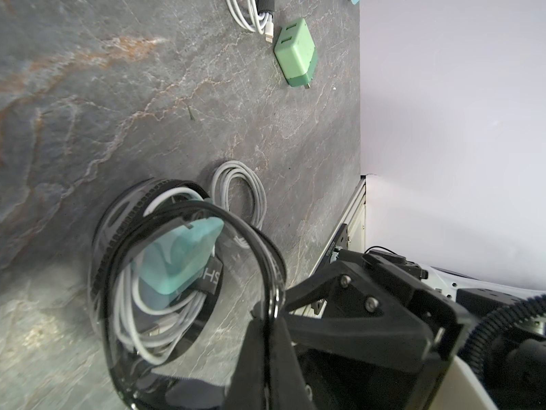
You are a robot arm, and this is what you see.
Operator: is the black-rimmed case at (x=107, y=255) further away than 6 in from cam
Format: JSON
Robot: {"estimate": false}
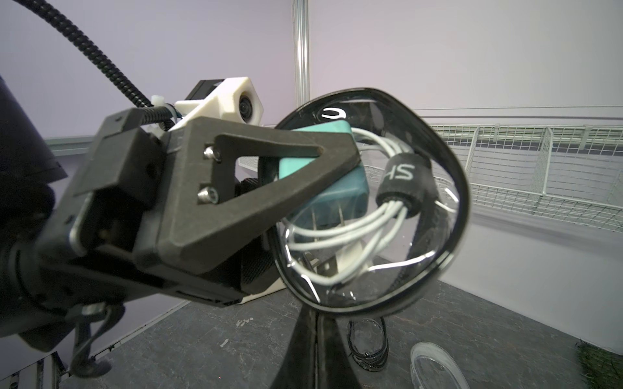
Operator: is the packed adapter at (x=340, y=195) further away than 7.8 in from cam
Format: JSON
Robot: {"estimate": false}
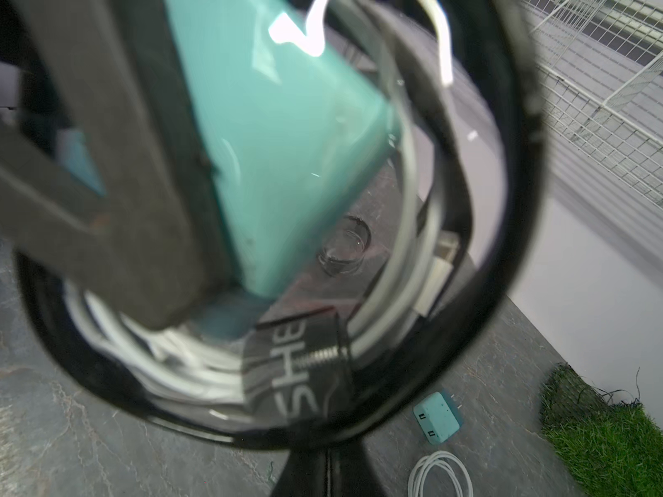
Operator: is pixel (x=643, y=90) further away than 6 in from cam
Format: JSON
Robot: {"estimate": true}
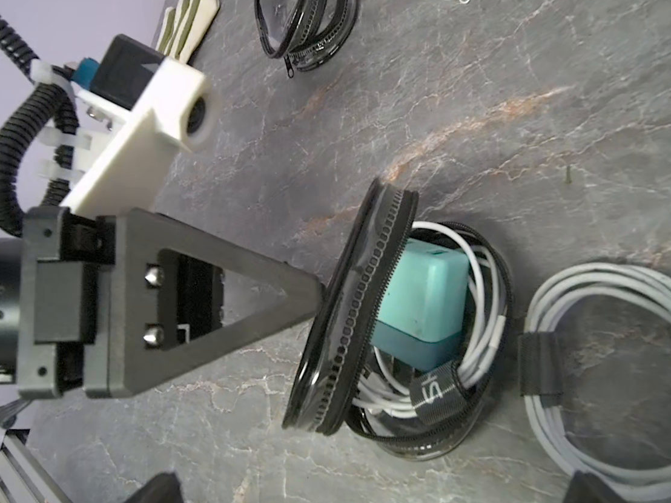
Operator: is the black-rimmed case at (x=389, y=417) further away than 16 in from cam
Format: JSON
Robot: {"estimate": false}
